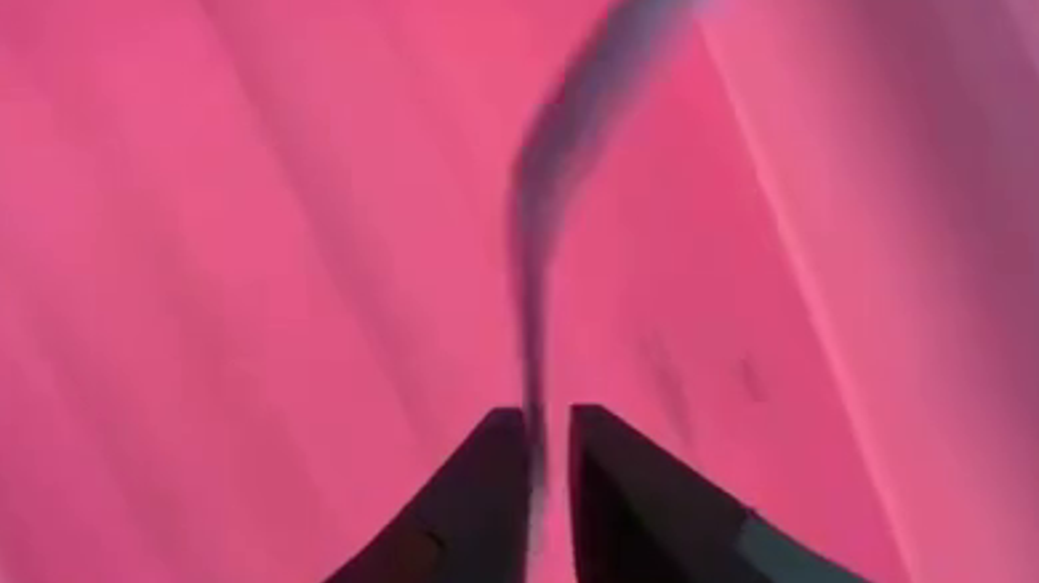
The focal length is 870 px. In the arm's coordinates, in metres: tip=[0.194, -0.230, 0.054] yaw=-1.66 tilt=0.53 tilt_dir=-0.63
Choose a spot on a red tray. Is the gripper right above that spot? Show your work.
Red tray: at (163, 206)
Spot straight below the gripper: (438, 413)
Error right in the image ≈ -0.051 m
Error up in the image ≈ 0.037 m
Image right, in the arm's axes = (cos(yaw), sin(yaw)) = (cos(-1.66), sin(-1.66)) = (-0.089, -0.996)
Image up, in the arm's axes = (-sin(yaw), cos(yaw)) = (0.996, -0.089)
Move = error right * image right + error up * image up = -0.051 * (-0.089, -0.996) + 0.037 * (0.996, -0.089) = (0.041, 0.048) m
Target = tip + move = (0.194, -0.230) + (0.041, 0.048) = (0.235, -0.182) m
Length of the move = sqrt(0.041^2 + 0.048^2) = 0.063 m
Lined up (within 0.02 m)? 0.063 >= 0.02, so no
